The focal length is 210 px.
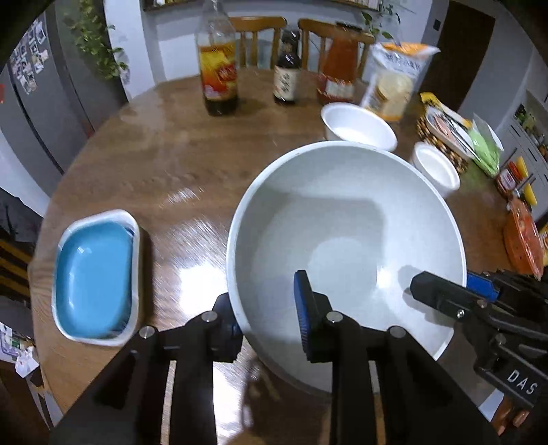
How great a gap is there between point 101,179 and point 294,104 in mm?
378

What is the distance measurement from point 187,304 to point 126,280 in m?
0.064

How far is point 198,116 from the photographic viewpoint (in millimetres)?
333

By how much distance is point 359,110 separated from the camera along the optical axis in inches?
11.35

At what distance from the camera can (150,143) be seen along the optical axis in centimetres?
29.3

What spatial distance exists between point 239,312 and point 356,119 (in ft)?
1.114

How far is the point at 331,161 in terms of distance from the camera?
12.0 centimetres

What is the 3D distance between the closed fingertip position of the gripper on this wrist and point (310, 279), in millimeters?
23

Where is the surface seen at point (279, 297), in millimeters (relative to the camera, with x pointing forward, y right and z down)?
(113, 3, 41)

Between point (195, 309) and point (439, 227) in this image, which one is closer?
point (439, 227)

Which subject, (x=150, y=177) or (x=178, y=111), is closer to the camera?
(x=150, y=177)

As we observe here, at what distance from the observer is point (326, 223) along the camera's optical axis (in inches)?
5.53

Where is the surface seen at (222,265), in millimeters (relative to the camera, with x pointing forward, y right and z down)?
(202, -52, 42)

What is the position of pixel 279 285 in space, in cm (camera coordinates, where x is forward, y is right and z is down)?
(11.6, 0.3, 3.5)

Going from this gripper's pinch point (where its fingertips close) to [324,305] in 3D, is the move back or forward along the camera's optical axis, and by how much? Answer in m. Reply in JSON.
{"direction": "back", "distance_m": 0.047}

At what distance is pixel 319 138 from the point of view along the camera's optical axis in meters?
0.311

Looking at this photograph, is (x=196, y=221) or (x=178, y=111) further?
(x=178, y=111)

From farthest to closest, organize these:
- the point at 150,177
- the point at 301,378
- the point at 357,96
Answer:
the point at 357,96 → the point at 150,177 → the point at 301,378

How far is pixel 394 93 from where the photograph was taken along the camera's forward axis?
0.975 ft

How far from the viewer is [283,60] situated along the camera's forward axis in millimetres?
280

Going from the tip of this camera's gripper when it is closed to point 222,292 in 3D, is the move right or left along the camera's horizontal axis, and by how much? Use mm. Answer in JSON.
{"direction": "left", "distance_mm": 50}

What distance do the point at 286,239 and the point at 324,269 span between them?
0.034 meters

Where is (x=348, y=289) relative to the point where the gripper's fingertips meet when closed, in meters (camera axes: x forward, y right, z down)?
(0.002, 0.050, 0.010)

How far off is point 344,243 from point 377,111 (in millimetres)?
344

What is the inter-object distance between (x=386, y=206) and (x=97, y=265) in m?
0.295

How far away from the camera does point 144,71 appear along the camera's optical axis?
32.02 inches

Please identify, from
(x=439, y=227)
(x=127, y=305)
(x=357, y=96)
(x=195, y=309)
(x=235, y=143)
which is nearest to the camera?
(x=439, y=227)
